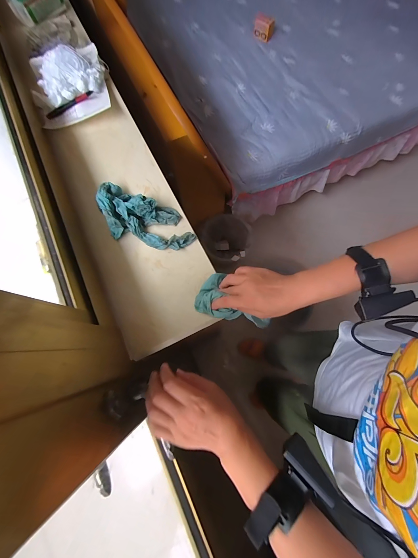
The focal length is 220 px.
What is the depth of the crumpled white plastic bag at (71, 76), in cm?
60.8
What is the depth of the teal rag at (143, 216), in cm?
47.6
